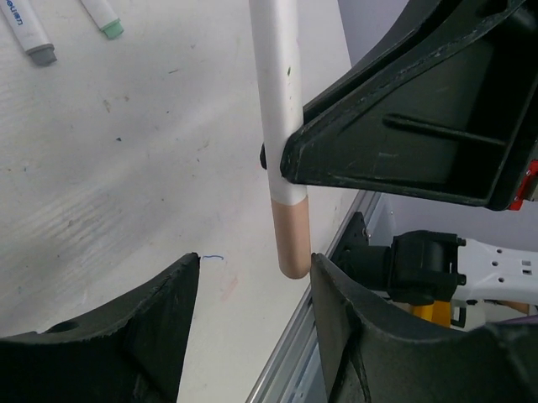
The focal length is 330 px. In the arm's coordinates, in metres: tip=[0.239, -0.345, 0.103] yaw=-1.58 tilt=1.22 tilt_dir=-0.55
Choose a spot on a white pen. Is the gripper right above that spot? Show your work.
White pen: at (29, 29)
Where the gripper would land: (130, 251)
Gap right in the picture ≈ -0.064 m
Gap up in the picture ≈ 0.107 m
Picture right, in the arm's axes = (cos(yaw), sin(yaw)) = (cos(-1.58), sin(-1.58)) = (-0.009, -1.000)
Picture up, in the arm's axes = (-sin(yaw), cos(yaw)) = (1.000, -0.009)
Move = gap right × picture right + gap up × picture up = -0.064 × (-0.009, -1.000) + 0.107 × (1.000, -0.009) = (0.108, 0.063) m
Target = tip + move = (0.239, -0.345) + (0.108, 0.063) = (0.347, -0.282) m
Distance to move = √(0.108² + 0.063²) = 0.125 m
Lined up (within 0.02 m)? 0.125 ≥ 0.02, so no
